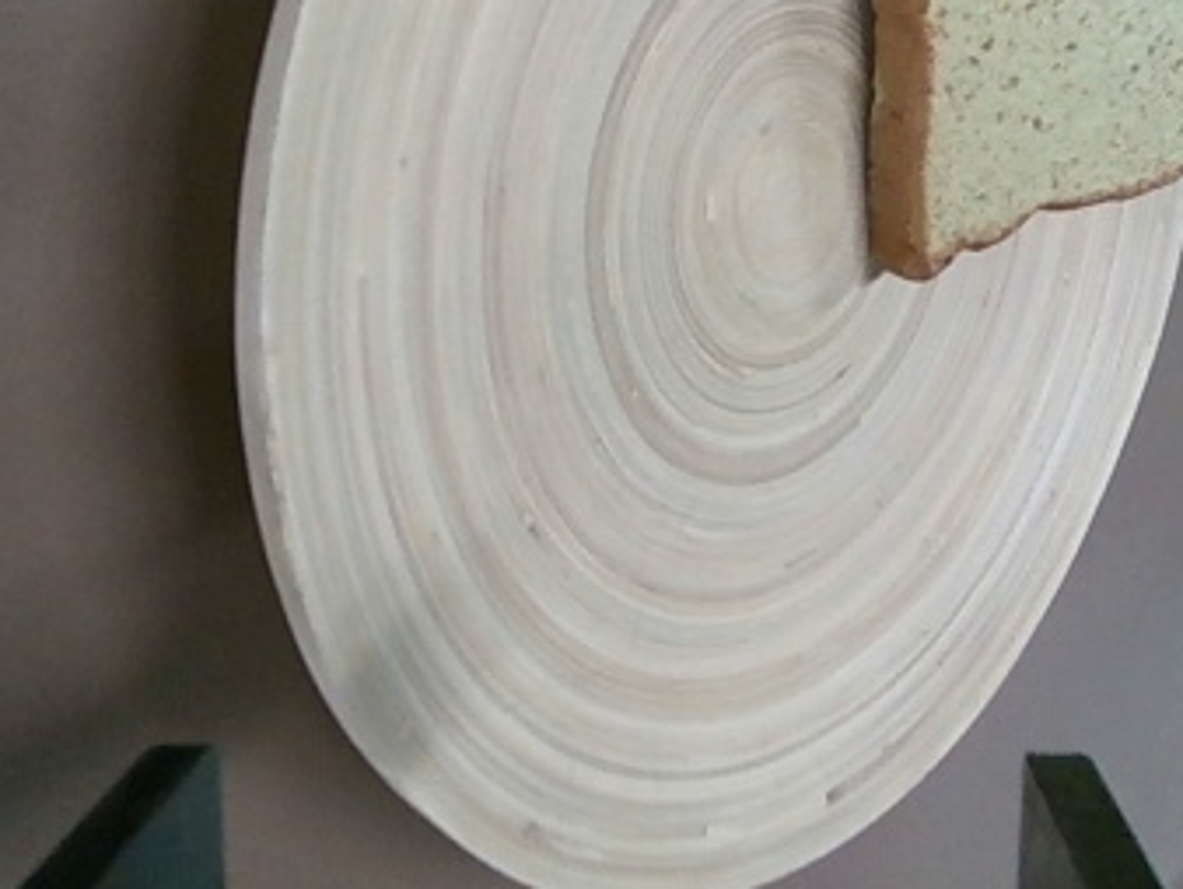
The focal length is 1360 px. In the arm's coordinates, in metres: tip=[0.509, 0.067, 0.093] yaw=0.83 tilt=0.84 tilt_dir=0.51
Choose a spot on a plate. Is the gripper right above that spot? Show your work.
Plate: pixel (635, 292)
Where the gripper would land: (353, 602)
Gap right in the picture ~ 0.084 m
Gap up in the picture ~ 0.021 m
Picture right, in the arm's axes = (cos(yaw), sin(yaw)) = (cos(0.83), sin(0.83)) = (0.675, 0.738)
Picture up, in the arm's axes = (-sin(yaw), cos(yaw)) = (-0.738, 0.675)
Move = gap right * picture right + gap up * picture up = 0.084 * (0.675, 0.738) + 0.021 * (-0.738, 0.675) = (0.041, 0.076) m
New position = tip + move = (0.509, 0.067) + (0.041, 0.076) = (0.550, 0.143) m
Length of the move = sqrt(0.041**2 + 0.076**2) = 0.086 m
Lined up (within 0.02 m)? 0.086 >= 0.02, so no
